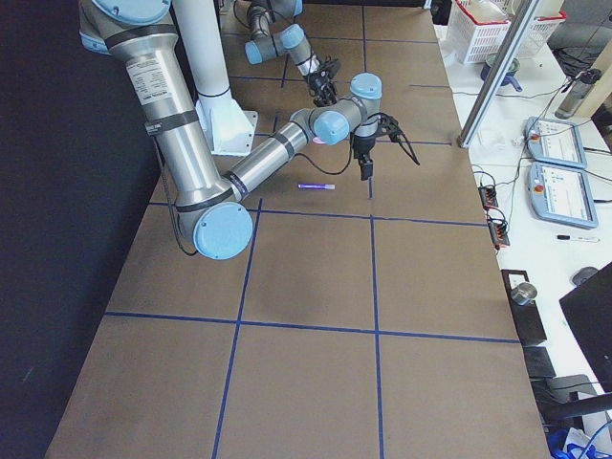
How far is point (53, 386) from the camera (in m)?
0.995
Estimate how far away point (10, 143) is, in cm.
74.8
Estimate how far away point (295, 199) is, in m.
1.286
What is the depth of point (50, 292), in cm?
93.6
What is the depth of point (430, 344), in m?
0.986
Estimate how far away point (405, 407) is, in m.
0.896
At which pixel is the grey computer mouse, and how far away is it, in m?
(584, 273), 1.181 m
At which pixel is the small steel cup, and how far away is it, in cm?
(523, 293), 108.4 cm
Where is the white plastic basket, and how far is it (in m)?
(544, 20), 1.804 m
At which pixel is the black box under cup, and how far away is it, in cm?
(528, 319), 106.6 cm
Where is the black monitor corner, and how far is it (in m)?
(588, 306), 0.902 m
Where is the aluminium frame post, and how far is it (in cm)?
(496, 31), 179.5 cm
